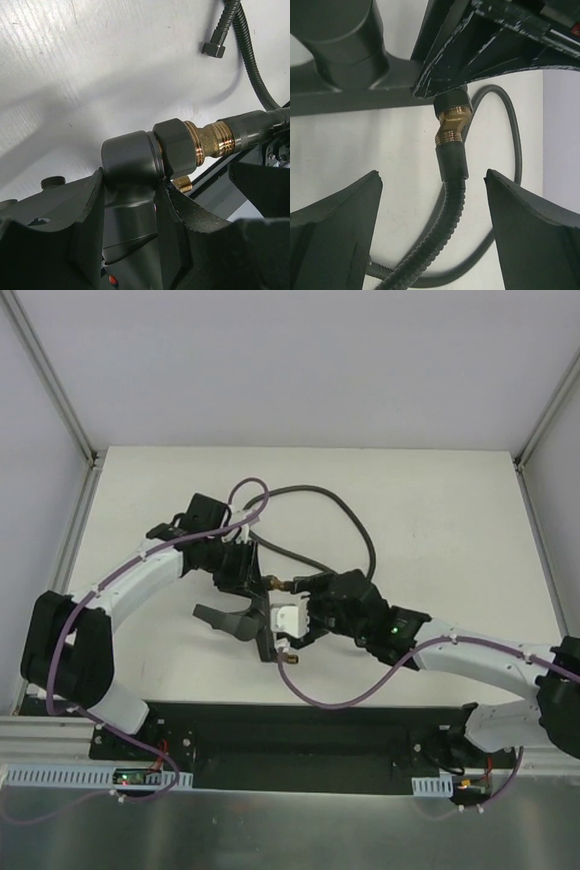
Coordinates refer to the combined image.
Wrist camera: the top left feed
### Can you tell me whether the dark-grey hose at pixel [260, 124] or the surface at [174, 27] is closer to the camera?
the dark-grey hose at pixel [260, 124]

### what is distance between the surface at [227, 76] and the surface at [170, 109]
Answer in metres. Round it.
0.10 m

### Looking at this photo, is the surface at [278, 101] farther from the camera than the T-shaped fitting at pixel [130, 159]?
yes

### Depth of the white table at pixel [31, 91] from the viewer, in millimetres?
186 mm

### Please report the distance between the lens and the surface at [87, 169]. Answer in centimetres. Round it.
25 cm

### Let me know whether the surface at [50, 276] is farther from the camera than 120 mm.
no

